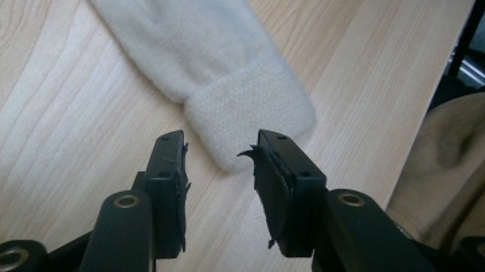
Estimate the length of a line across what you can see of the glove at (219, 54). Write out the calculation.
Physical span: about 7.3 cm
Edge pixels: (164, 93), (261, 26)
Span in pixels = sqrt((261 - 164)^2 + (93 - 26)^2) = 118 px
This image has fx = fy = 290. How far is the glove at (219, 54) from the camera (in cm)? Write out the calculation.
Depth = focal length * physical span / span in pixels = 290 * 7.3 / 118 = 17.9 cm
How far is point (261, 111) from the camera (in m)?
0.171
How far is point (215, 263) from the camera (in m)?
0.172
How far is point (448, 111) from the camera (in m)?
0.251
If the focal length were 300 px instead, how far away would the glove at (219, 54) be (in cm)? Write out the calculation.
Depth = focal length * physical span / span in pixels = 300 * 7.3 / 118 = 18.6 cm
